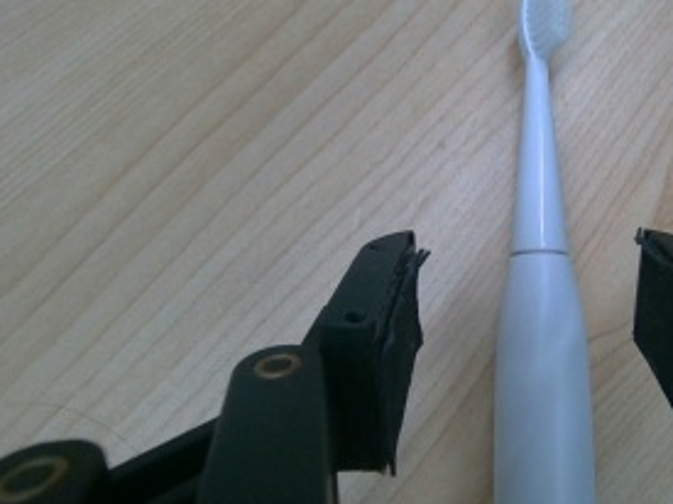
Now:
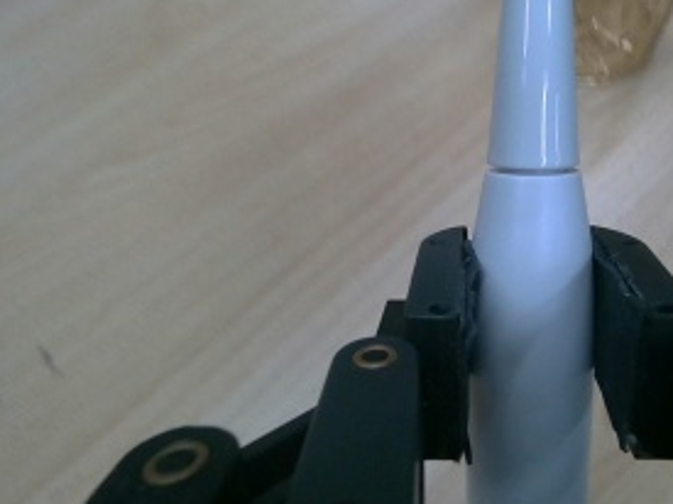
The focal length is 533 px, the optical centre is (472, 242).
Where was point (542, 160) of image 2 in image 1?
moved
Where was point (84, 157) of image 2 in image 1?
out of view
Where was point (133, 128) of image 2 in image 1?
out of view
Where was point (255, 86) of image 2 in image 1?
out of view
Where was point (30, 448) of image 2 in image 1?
out of view
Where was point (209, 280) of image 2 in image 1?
[23, 183]
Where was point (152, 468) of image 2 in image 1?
on the gripper
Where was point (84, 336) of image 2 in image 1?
out of view
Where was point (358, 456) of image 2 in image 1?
on the gripper
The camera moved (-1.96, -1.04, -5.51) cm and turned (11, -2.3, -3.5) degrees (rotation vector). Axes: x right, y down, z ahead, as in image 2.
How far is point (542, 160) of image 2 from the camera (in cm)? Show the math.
In image 1: it moved, so can't triangulate
Depth ≈ 8.7 cm
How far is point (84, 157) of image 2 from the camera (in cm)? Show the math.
In image 1: out of view, so can't triangulate
Depth ≈ 24.7 cm
